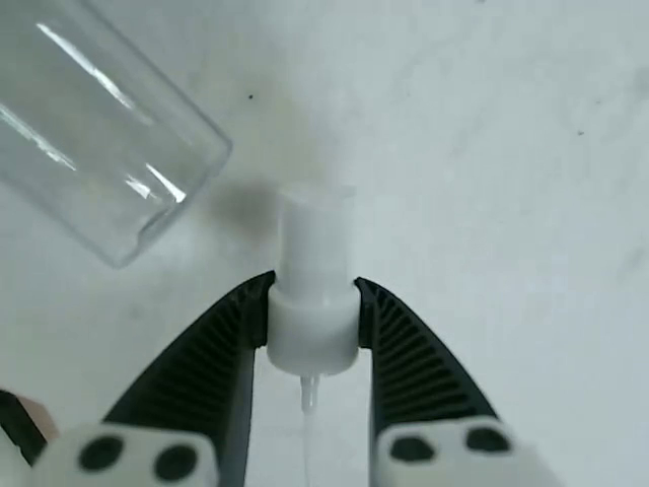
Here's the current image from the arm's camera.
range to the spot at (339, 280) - 0.117 m.
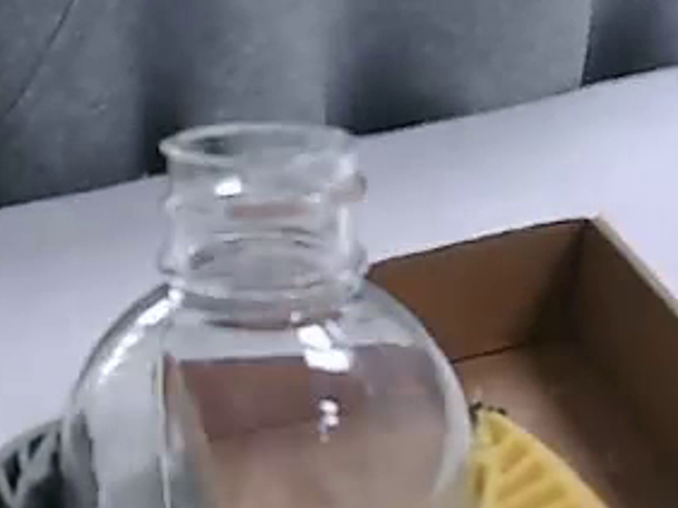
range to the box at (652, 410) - 0.372 m.
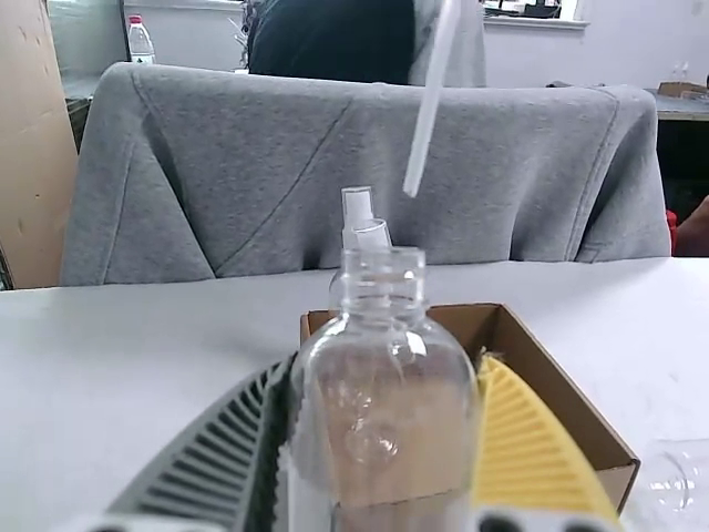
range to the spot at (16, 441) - 0.318 m.
